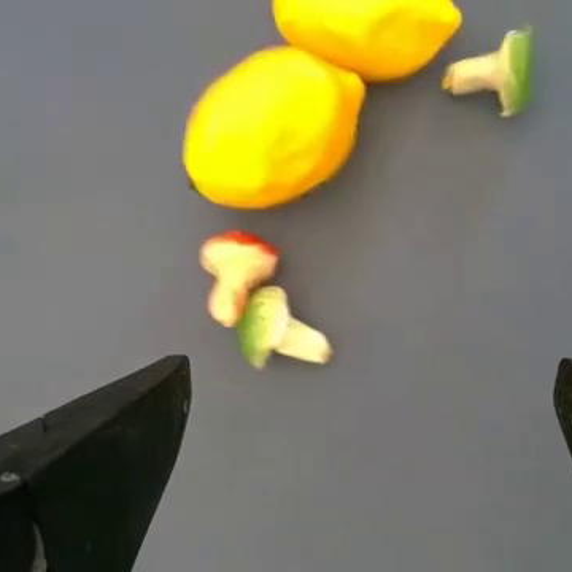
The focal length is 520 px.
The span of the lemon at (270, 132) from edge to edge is 5.6 cm.
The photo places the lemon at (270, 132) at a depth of 17.4 cm.
